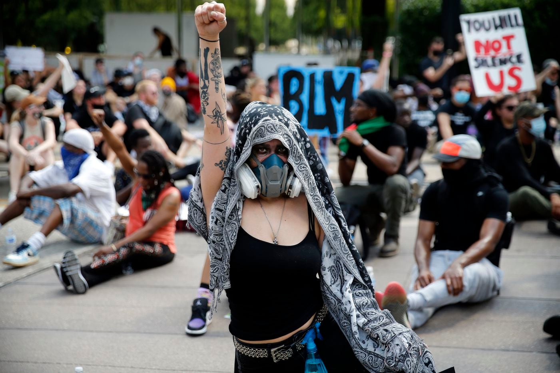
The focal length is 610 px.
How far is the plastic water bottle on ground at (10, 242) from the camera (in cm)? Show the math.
Edges: (9, 227), (10, 253)
Real span: about 28.3 cm
Apparent span = sqrt((10 - 9)^2 + (253 - 227)^2) = 26 px
Distance from the camera = focal length * real span / apparent span = 610 * 28.3 / 26 = 664.0 cm
